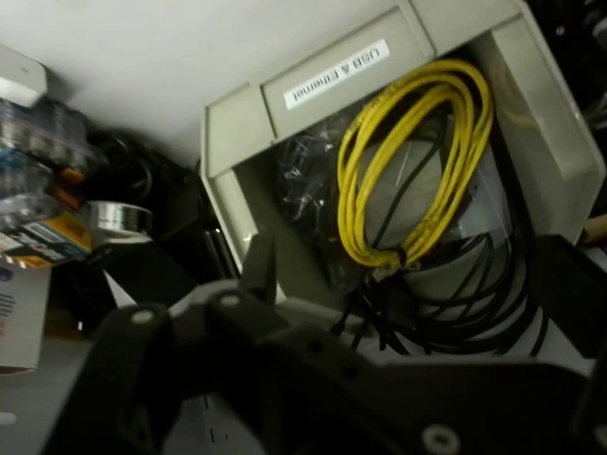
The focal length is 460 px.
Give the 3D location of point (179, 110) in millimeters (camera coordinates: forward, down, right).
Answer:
(390, -98, -103)

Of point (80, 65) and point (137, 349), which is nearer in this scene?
point (137, 349)

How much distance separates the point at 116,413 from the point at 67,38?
311 mm

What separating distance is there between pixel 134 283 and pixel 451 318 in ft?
0.96

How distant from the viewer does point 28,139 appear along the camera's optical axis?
33.8cm

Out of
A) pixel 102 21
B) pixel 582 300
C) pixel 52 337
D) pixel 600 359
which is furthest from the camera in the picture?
pixel 52 337

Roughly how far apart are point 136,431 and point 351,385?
0.122ft

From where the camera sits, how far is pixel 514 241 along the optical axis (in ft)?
1.33

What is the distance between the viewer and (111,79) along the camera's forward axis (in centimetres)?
35.3

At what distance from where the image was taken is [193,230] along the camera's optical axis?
0.40 m

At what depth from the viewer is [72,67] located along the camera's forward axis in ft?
1.10

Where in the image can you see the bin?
(236,134)

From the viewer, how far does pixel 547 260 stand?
13.9 cm

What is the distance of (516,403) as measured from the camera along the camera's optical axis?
0.08 meters

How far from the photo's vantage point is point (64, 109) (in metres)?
0.37

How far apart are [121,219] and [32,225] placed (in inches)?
2.30

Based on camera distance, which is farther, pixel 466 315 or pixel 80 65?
pixel 466 315

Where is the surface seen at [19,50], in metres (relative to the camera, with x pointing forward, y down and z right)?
(0.320, -0.119, -0.191)
